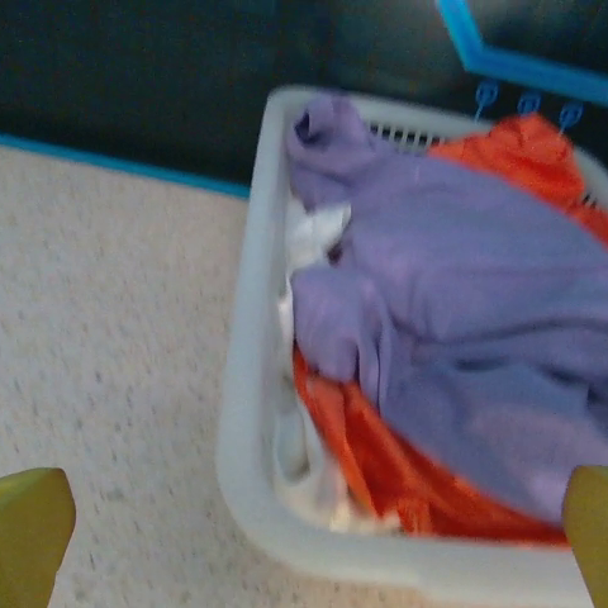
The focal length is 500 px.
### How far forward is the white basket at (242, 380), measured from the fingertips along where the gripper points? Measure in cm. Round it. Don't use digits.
eight centimetres

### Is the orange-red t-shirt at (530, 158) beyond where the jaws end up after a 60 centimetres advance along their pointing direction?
no

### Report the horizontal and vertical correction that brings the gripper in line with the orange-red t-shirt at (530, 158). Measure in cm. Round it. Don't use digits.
right sixteen centimetres, up one centimetre

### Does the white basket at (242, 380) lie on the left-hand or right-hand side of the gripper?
left

